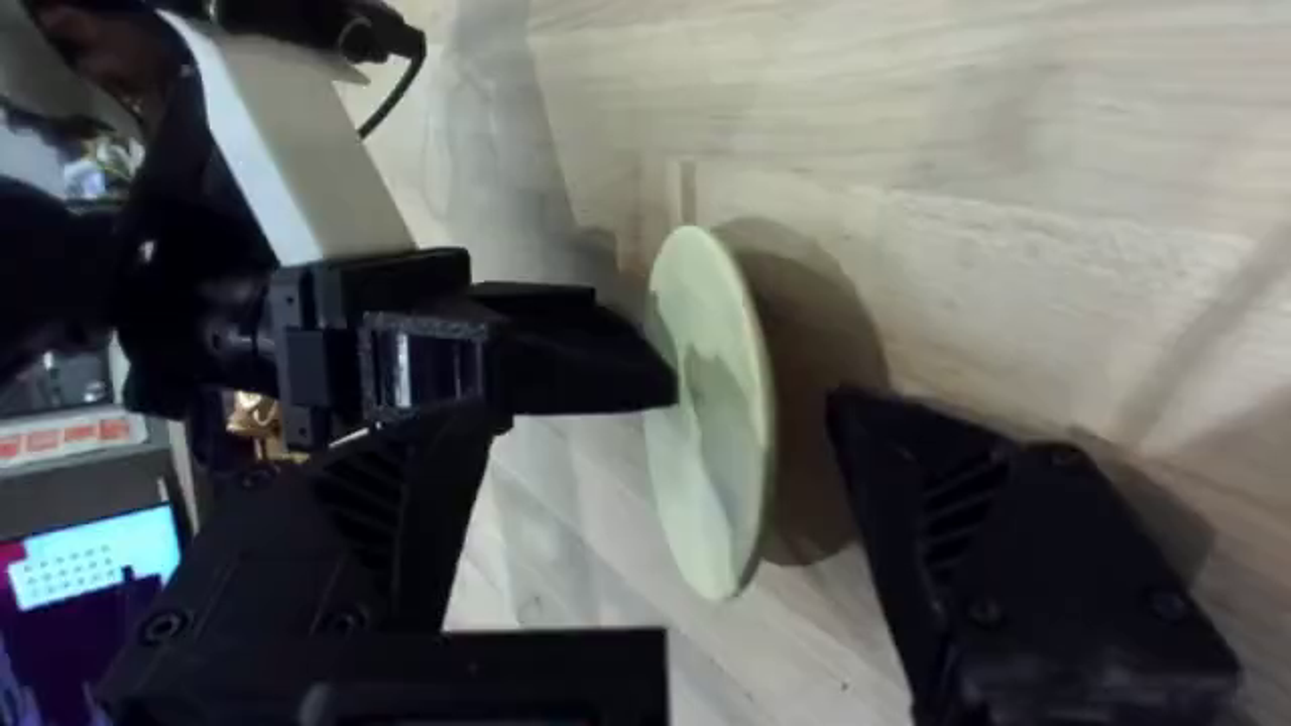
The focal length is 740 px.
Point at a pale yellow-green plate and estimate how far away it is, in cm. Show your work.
Position in the image: (711, 436)
Edges: (707, 232), (713, 597)
Apparent size = √((713 - 707)² + (597 - 232)²) = 365 px
True size ≈ 10.7 cm
Depth = focal length · true size / apparent size = 740 · 10.7 / 365 = 21.7 cm
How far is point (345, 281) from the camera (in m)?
0.24
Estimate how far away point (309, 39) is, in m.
0.29
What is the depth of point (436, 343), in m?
0.23
